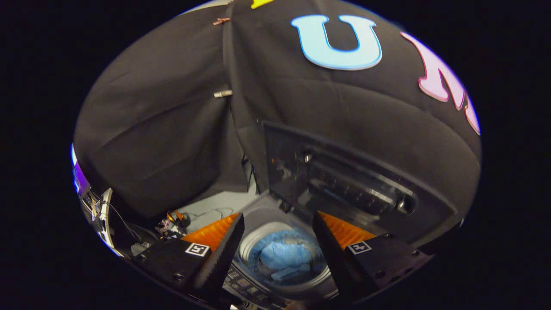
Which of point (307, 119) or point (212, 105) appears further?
point (212, 105)

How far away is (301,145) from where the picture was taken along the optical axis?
0.226 metres

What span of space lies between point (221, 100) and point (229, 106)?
8.1 cm

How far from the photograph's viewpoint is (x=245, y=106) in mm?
812

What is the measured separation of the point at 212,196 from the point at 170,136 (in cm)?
96.8

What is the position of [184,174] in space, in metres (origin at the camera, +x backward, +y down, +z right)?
(-0.947, 0.128, -0.761)

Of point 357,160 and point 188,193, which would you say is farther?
point 188,193

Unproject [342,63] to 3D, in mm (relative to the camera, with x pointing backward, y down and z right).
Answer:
(-323, -375, 214)

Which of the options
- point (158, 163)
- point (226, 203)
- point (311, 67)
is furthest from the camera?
point (226, 203)

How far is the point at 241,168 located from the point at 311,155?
107.3cm

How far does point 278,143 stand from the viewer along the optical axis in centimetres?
26.6

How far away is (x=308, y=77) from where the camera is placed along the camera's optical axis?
459 millimetres

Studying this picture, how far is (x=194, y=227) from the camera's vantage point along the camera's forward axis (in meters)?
1.167

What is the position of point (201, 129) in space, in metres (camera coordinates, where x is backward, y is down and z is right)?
(-0.809, -0.236, -0.506)

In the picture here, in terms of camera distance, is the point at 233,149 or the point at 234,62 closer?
the point at 234,62

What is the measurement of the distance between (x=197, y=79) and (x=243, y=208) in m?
0.809

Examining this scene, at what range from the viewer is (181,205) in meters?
1.256

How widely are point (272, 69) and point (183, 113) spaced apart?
0.578 meters

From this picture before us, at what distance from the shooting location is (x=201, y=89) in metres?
0.639

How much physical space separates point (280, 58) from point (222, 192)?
4.826ft

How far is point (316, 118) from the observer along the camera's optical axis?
0.556 metres

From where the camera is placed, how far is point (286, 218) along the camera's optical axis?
1.198ft

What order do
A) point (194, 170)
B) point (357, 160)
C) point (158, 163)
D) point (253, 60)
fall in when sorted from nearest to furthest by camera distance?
point (357, 160)
point (253, 60)
point (158, 163)
point (194, 170)
